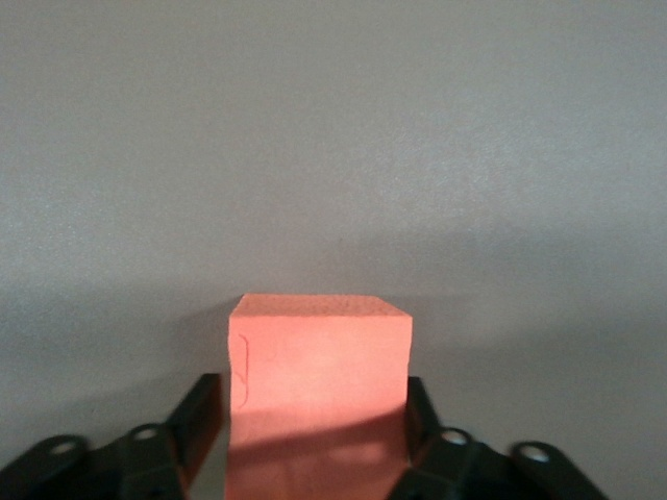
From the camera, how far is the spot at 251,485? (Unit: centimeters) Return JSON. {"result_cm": 12.3}
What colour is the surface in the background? The background surface is grey.
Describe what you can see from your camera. A salmon-coloured block sits between two black gripper fingers at the bottom of the view. Behind it is a plain grey surface with soft shadows, and a darker shadow falls across the lower part of the block.
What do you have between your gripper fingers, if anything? A reddish-orange block.
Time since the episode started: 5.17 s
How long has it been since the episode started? 5.17 seconds
